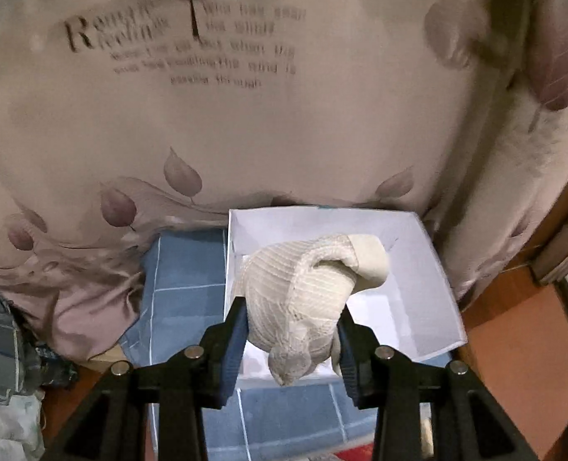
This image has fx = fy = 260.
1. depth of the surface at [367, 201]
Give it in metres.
0.384 m
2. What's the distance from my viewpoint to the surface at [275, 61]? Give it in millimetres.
186 mm
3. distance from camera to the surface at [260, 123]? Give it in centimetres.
24.7 cm
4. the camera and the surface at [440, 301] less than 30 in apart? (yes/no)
yes
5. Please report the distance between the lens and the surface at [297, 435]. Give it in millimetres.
261 mm
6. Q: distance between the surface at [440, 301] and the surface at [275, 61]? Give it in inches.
14.5 in
